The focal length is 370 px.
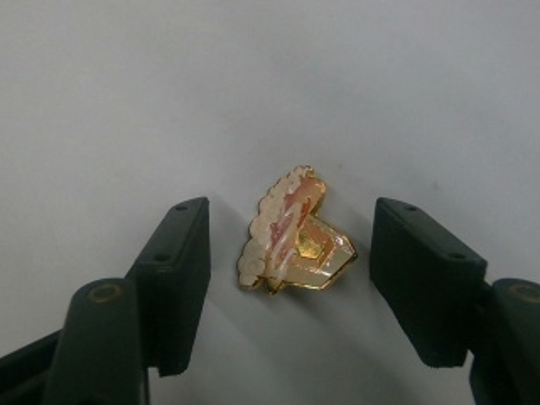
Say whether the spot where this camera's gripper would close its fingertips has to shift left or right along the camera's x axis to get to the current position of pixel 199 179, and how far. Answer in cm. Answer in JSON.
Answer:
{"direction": "left", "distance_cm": 2.4}

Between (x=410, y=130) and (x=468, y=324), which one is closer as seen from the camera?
(x=468, y=324)

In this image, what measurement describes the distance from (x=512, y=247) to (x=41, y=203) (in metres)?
0.14

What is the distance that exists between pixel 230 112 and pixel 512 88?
9.0 cm

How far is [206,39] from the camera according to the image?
0.383 feet

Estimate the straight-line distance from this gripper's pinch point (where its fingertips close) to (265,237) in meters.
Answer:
0.01

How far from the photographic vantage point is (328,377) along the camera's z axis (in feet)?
0.34

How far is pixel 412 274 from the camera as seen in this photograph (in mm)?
77

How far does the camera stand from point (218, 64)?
0.12 m

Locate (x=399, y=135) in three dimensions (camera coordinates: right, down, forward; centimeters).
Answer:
(4.0, -2.1, 11.6)

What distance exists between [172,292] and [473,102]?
0.360 feet

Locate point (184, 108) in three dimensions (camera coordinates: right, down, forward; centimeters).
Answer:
(-2.7, -2.9, 11.3)

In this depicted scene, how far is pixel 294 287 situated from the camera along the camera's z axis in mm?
107

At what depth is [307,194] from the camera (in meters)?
0.10

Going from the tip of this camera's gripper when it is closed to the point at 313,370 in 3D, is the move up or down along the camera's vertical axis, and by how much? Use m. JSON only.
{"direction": "down", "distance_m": 0.039}

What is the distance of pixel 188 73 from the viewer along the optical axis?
114 mm

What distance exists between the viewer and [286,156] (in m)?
0.11

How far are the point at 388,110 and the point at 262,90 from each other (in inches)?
1.59

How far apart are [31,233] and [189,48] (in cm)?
7.5

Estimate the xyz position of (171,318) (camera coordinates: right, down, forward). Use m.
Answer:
(-0.018, 0.021, 0.064)

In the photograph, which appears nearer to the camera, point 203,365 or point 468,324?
point 468,324

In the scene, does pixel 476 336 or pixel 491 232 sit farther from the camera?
pixel 491 232

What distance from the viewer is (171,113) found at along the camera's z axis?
112mm

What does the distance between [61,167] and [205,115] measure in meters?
0.05

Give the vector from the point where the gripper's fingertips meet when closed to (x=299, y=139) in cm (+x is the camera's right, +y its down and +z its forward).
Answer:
(0.6, -2.8, 0.1)
